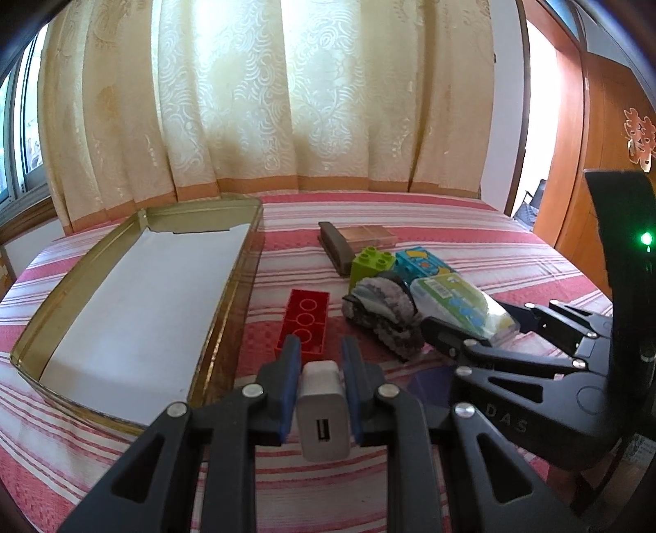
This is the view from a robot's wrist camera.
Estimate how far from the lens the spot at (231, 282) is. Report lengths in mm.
161 millimetres
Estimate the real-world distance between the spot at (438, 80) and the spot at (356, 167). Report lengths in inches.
11.0 inches
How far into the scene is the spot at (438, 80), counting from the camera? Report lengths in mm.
354 millimetres
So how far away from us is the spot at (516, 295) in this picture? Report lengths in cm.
24.0 centimetres
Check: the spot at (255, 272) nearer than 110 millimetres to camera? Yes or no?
No
